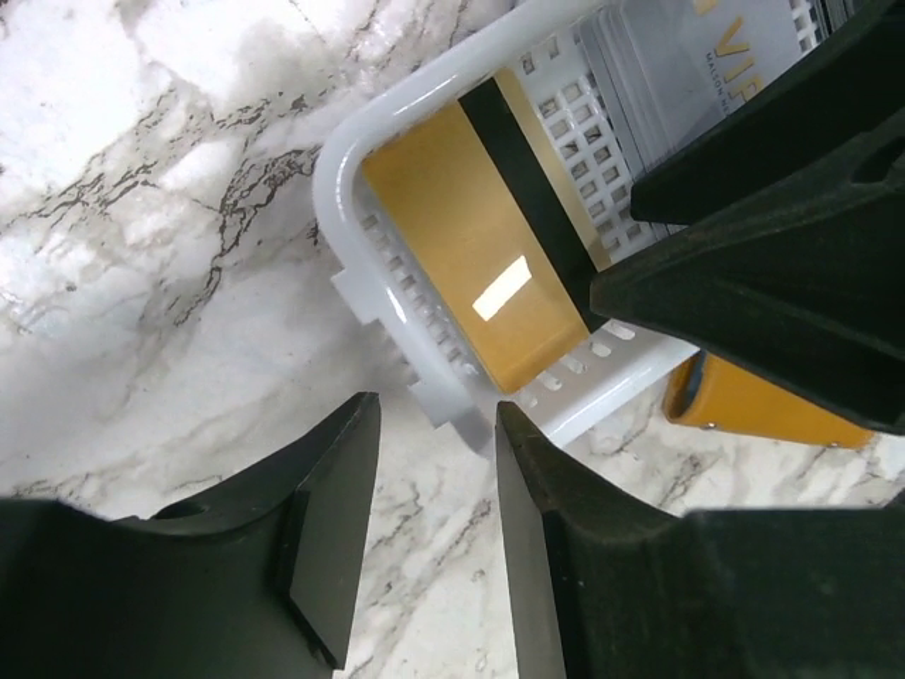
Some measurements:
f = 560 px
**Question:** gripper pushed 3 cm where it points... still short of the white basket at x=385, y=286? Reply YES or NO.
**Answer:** NO

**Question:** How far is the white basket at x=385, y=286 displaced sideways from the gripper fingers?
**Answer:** Best guess: 0.011 m to the left.

